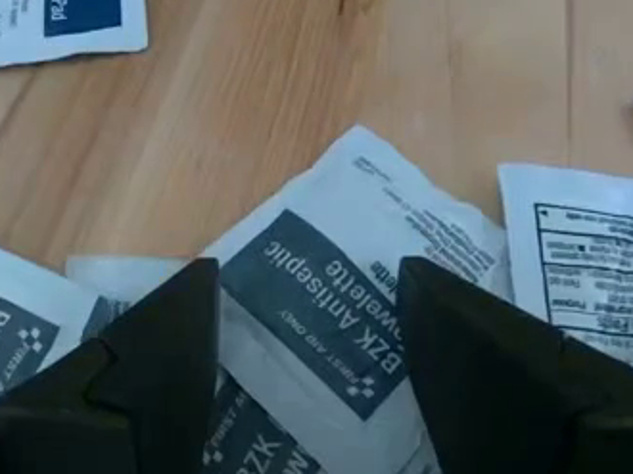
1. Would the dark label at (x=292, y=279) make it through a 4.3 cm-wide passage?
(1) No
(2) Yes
(2)
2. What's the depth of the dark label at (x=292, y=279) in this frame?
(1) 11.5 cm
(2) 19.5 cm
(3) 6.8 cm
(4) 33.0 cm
(1)
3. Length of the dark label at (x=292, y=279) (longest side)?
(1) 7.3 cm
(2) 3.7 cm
(2)
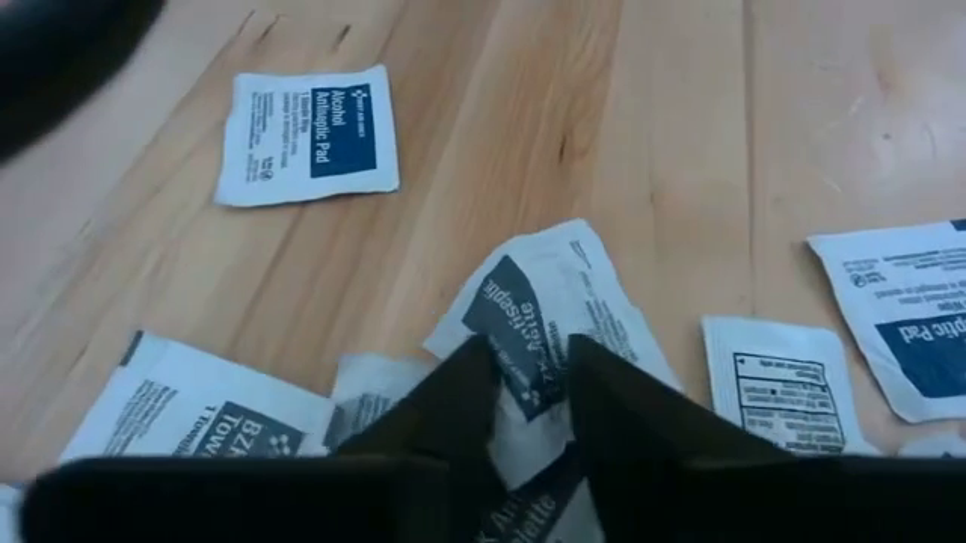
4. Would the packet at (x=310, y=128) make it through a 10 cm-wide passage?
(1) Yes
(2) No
(1)
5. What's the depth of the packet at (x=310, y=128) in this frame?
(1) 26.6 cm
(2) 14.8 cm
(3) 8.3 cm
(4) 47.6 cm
(2)
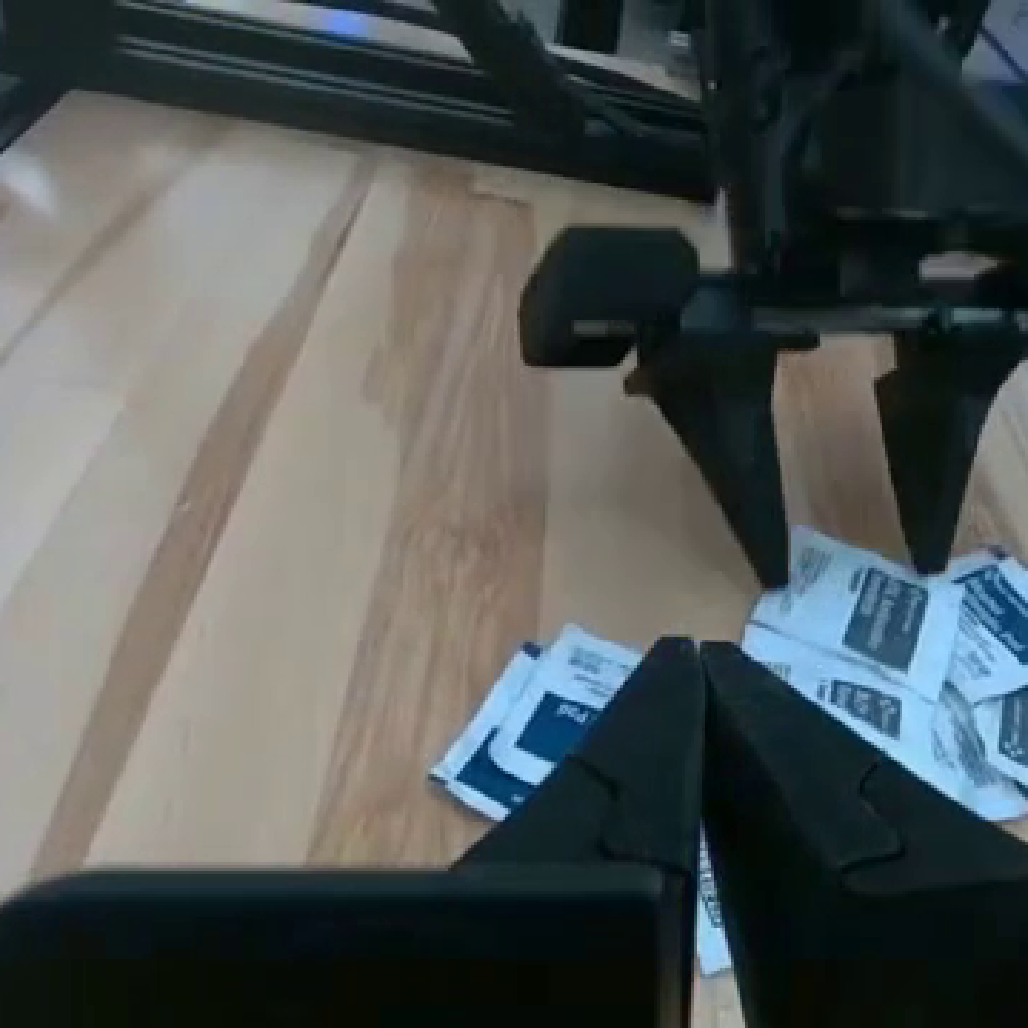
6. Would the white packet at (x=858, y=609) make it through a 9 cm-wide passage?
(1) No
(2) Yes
(2)
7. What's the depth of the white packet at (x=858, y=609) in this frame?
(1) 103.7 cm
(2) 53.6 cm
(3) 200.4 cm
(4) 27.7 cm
(4)
